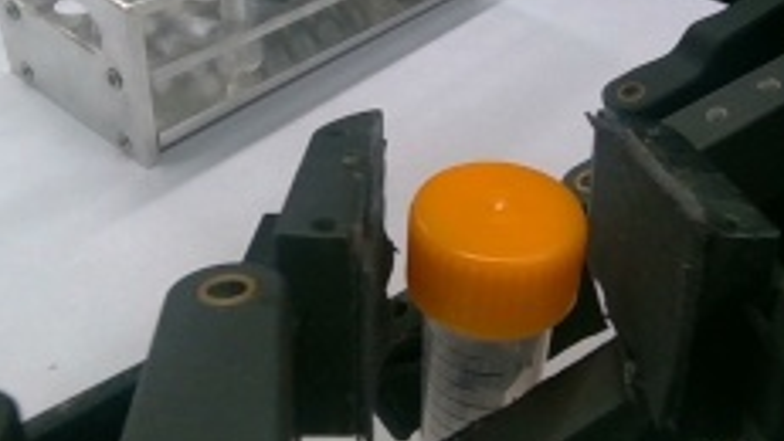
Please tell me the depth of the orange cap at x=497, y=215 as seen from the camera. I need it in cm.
9 centimetres
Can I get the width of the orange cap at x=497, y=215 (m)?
0.02 metres
